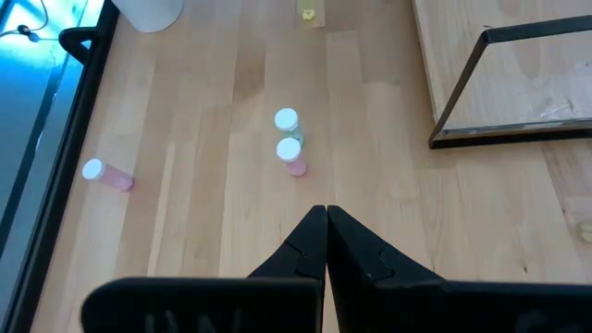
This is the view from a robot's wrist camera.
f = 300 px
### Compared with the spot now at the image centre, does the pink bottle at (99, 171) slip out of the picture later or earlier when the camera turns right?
earlier

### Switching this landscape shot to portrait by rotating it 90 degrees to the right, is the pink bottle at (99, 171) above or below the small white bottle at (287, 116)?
above

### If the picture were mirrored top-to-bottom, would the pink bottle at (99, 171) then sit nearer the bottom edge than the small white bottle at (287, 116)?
no

